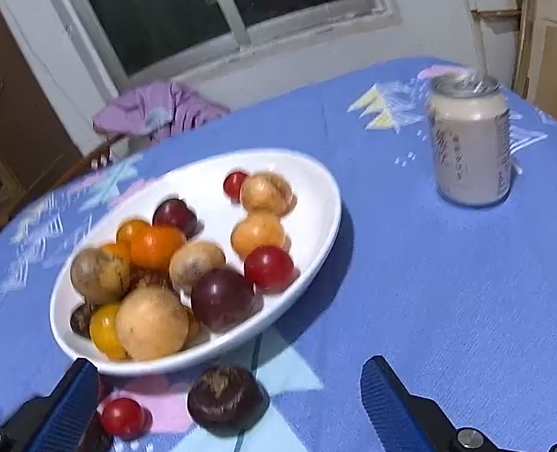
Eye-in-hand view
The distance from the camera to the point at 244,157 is 0.372 m.
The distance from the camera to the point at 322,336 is 0.216 m.
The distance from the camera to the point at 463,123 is 0.224 m.
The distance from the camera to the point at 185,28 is 1.319 m.
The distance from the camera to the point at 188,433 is 0.185 m.
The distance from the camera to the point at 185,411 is 0.198 m.
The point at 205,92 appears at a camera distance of 1.348 m.
